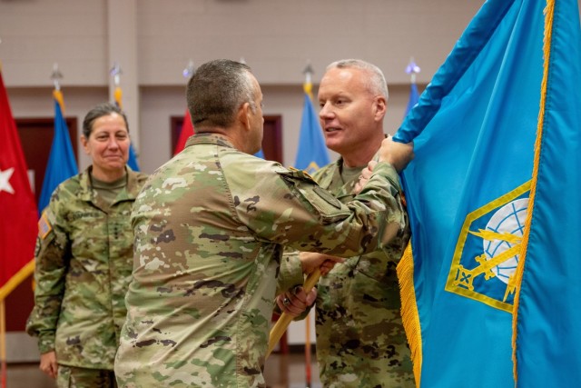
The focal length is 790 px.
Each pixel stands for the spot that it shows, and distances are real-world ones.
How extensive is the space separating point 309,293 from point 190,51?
5586 millimetres

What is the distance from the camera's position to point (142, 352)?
1.93 metres

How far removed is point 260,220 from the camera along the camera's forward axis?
1932 mm

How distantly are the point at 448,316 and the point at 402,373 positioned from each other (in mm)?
473

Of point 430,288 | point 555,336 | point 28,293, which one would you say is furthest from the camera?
point 28,293

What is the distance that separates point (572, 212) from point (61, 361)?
2.50 m

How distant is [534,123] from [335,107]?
2.87 feet

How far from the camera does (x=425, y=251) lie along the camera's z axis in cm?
234

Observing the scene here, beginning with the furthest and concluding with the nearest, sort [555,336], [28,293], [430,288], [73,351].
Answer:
1. [28,293]
2. [73,351]
3. [430,288]
4. [555,336]

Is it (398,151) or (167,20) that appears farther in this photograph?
(167,20)

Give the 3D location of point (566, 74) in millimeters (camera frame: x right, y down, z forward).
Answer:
(687, -299, 1975)

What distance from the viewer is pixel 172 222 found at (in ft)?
6.42

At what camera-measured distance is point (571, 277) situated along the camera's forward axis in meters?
1.91

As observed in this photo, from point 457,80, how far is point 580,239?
62 centimetres

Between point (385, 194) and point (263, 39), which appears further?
point (263, 39)

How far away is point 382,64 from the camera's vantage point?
791cm

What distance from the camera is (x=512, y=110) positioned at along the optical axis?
2.10 m

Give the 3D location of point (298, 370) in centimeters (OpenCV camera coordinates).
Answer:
(7, 156, 703)

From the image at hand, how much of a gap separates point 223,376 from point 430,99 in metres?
1.00

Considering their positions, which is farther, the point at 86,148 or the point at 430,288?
the point at 86,148

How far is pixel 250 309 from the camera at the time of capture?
1.97 meters

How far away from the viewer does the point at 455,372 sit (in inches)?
84.0

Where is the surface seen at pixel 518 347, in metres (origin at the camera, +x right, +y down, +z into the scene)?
(0.57, 0.38, 1.97)
